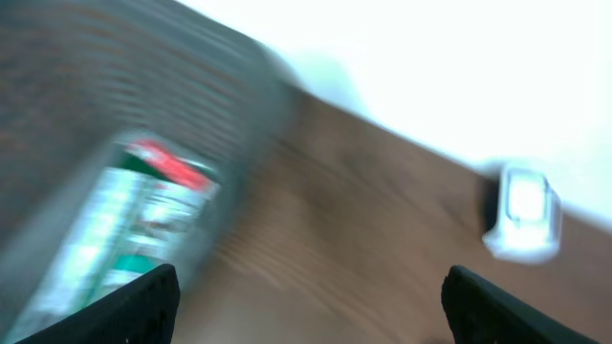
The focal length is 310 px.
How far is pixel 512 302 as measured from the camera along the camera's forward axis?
0.228 ft

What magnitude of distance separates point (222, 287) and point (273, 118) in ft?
1.01

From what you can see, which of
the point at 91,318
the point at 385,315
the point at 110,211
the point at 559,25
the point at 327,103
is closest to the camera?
the point at 91,318

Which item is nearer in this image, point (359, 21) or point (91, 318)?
point (91, 318)

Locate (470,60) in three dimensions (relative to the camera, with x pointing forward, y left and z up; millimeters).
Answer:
(437, -230, 158)

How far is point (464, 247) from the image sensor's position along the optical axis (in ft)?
1.73

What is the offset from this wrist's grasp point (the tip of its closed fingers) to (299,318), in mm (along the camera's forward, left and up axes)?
(348, 12, -176)

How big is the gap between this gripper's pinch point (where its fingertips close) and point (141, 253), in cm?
39.5

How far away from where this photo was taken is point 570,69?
1.291 ft

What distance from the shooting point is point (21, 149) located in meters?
0.36

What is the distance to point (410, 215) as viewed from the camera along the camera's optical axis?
54.0 cm

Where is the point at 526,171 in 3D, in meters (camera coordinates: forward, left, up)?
(0.511, -0.362, 0.001)

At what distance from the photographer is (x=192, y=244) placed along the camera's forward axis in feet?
1.40

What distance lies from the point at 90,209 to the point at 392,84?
49.9 centimetres

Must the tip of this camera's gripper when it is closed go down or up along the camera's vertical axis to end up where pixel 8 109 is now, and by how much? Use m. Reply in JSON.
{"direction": "up", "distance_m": 0.100}

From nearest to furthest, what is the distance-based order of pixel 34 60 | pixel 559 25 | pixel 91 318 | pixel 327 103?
pixel 91 318, pixel 34 60, pixel 559 25, pixel 327 103

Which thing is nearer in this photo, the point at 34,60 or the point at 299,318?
the point at 34,60

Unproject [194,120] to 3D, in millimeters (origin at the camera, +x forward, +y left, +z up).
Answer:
(491, 180, 81)

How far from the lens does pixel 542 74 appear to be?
0.41 meters

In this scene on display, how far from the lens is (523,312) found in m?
0.07

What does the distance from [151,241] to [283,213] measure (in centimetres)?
19.6

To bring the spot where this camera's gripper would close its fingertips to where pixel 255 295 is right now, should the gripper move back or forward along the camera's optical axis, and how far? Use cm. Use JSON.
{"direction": "forward", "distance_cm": 35.3}

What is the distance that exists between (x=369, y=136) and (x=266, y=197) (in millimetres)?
234

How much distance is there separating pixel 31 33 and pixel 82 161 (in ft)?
0.60

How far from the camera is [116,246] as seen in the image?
413 millimetres

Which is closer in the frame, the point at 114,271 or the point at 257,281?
the point at 114,271

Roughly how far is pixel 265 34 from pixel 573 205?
656 millimetres
